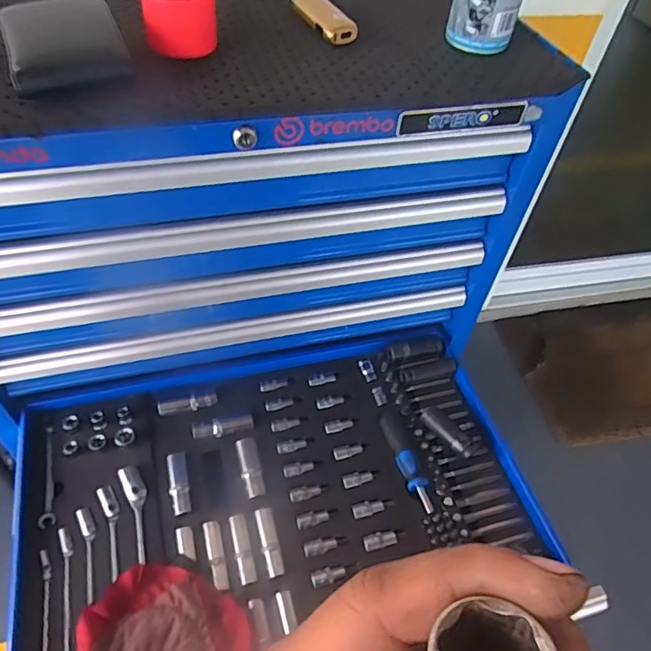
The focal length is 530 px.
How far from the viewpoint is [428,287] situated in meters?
0.764

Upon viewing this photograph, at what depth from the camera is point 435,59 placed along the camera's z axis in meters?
0.540

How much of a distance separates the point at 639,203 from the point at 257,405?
73.80 inches

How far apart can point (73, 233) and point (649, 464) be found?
1440mm

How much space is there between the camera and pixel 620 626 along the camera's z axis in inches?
49.60

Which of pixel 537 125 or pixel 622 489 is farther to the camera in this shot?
pixel 622 489

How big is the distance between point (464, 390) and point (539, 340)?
0.936m

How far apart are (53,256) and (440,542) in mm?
548

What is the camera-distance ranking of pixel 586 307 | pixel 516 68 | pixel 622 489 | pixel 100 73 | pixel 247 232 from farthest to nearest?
pixel 586 307
pixel 622 489
pixel 247 232
pixel 516 68
pixel 100 73

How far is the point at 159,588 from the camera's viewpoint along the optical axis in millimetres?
554

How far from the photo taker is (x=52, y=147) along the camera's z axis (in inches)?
16.55

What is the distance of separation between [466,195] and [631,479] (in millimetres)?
1084

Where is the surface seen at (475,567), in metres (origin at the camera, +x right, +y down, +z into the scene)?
(0.034, 0.054, 0.119)

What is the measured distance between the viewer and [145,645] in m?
0.507

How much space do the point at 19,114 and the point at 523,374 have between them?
1.452 m

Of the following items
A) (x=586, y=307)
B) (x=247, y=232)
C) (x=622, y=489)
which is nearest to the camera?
(x=247, y=232)

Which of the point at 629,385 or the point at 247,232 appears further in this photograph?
the point at 629,385

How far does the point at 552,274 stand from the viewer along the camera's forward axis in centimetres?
163.9

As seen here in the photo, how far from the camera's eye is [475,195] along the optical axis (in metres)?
0.646

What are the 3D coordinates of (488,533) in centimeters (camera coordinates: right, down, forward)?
(19.5, 25.0, 64.2)

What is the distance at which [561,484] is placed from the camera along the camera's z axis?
4.641ft

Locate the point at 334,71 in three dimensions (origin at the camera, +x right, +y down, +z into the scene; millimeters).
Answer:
(8, -233, 501)

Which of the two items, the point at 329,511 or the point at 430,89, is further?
the point at 329,511
